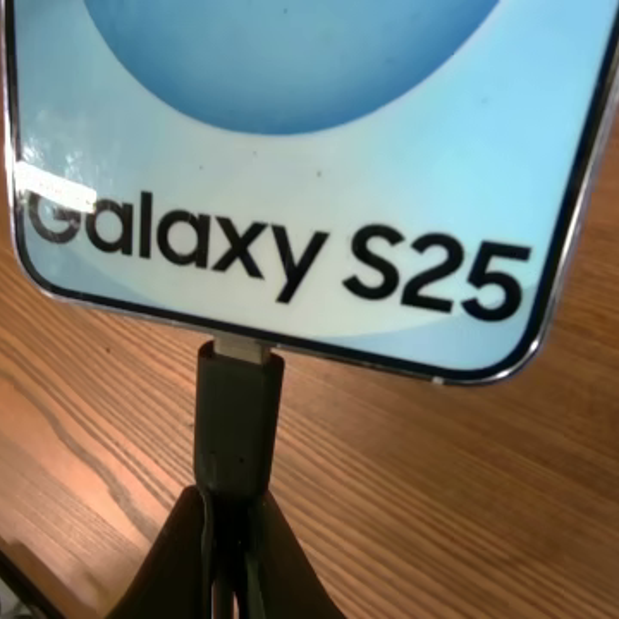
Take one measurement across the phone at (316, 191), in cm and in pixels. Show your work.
Physical size ≈ 7.4 cm
Edges: (9, 191), (587, 191)
Apparent size = 587 - 9 = 578 px
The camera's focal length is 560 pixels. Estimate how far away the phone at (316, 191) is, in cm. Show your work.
Distance = focal length · physical size / apparent size = 560 · 7.4 / 578 = 7.2 cm
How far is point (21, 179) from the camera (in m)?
0.08
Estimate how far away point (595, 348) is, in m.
0.31
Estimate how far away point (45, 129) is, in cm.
7.5
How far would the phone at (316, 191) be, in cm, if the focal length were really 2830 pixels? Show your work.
Distance = focal length · physical size / apparent size = 2830 · 7.4 / 578 = 36.2 cm
